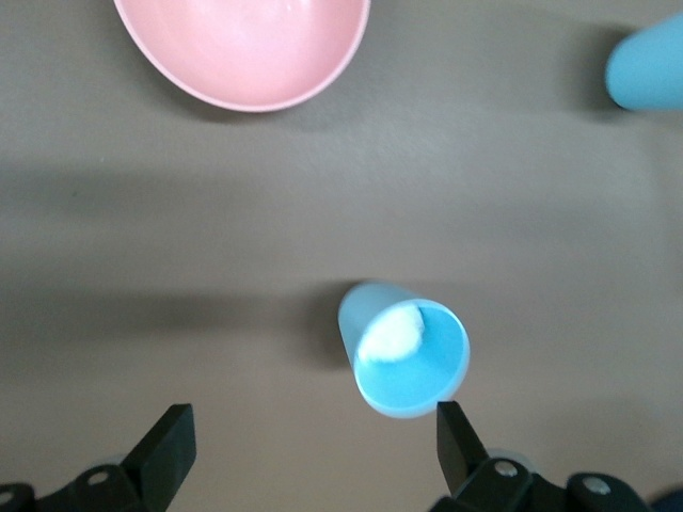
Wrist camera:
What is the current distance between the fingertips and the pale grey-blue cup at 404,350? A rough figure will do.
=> 0.16 metres
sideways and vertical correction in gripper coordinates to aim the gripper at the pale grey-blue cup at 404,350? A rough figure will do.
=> right by 0.06 metres / down by 0.03 metres
